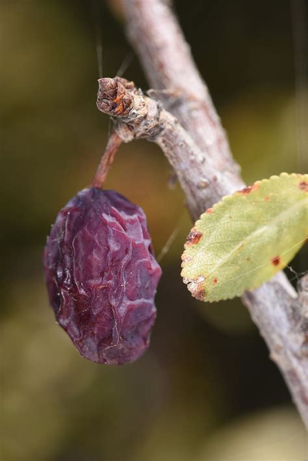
Would a 4 centimetres slot accommodate the dried purple plum widthwise? (Y/N)
Y.

Checking: how far is the dried purple plum from my camera right now? Use cm. Write numbers in words.
Ten centimetres.

I want to know how far the dried bud is from the camera. Use cm. Write numbers in words.
Nine centimetres.

